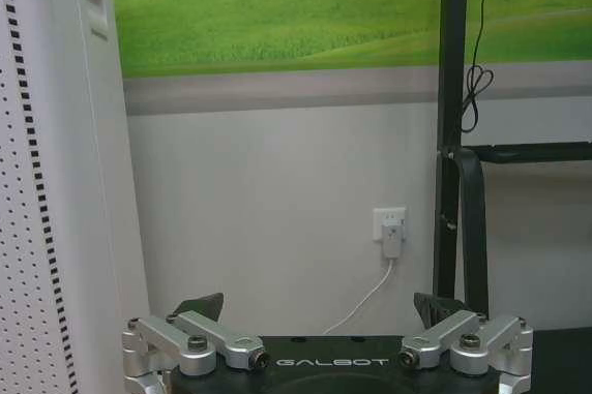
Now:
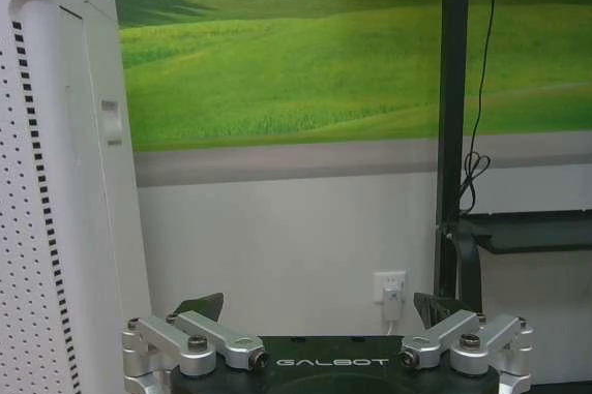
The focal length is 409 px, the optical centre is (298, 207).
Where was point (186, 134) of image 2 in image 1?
[178, 60]
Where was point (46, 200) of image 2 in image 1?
[20, 61]
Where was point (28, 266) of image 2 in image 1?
[1, 133]
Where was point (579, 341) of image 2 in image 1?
[584, 285]
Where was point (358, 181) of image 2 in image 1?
[356, 111]
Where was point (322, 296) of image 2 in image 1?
[319, 234]
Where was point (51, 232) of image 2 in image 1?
[26, 97]
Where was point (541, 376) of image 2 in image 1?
[544, 321]
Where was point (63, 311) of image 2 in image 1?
[40, 188]
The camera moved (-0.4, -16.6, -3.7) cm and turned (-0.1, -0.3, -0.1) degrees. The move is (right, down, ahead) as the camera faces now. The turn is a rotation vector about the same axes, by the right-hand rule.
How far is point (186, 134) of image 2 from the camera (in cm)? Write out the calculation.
In image 1: (178, 60)
Lens distortion: small
With the camera's turn undone = (178, 60) rotated by (0.1, 0.3, 0.1) degrees = (181, 59)
Shift in y = 59 - 134 = -75 px
Pixels from centre = 59 - 207 = -148 px
Depth = (focal length × move down - pixels from centre × move ahead) / shift = (409 × (-16.6) - (-148) × (-3.7)) / (-75) = (-6789.4 - 547.6) / (-75) = -7337 / (-75) = 97.8 cm
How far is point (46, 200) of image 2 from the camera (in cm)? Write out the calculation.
In image 1: (20, 61)
Lens distortion: small
With the camera's turn undone = (20, 61) rotated by (0.1, 0.3, 0.1) degrees = (23, 60)
Shift in y = 60 - 200 = -140 px
Pixels from centre = 60 - 207 = -147 px
Depth = (focal length × move down - pixels from centre × move ahead) / shift = (409 × (-16.6) - (-147) × (-3.7)) / (-140) = (-6789.4 - 543.9) / (-140) = -7333.3 / (-140) = 52.4 cm
